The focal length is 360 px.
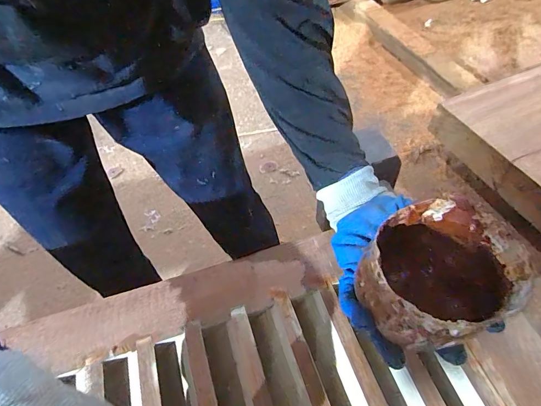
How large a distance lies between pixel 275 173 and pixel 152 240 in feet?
1.663

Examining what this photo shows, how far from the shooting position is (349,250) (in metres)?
0.311

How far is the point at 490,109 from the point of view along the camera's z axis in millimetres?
1338

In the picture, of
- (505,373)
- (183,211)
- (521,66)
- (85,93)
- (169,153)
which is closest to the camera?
(505,373)

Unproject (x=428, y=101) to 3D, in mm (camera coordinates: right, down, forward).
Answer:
(698, -447, 1578)

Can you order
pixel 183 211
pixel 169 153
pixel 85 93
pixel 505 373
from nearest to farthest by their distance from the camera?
pixel 505 373 < pixel 85 93 < pixel 169 153 < pixel 183 211

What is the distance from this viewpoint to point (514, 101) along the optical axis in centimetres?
132.1

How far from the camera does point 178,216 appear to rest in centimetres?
126.1

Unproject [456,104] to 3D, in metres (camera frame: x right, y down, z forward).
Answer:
(0.765, -0.405, 1.470)

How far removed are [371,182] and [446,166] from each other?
1.164m

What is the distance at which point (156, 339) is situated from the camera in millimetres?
299

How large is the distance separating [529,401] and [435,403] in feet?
0.227

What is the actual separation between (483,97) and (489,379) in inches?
55.78

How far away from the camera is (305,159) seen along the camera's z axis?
334 mm

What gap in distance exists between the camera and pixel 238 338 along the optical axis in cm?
30.0

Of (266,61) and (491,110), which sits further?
(491,110)

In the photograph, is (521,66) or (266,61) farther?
(521,66)

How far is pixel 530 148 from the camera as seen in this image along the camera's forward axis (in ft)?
3.723

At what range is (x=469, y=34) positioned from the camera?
1942mm

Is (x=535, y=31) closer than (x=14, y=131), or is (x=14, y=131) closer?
(x=14, y=131)

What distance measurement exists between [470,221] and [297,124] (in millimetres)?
160

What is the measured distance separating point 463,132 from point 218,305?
3.886 feet

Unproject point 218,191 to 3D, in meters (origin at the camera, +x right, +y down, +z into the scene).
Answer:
(-0.094, -0.020, 0.644)
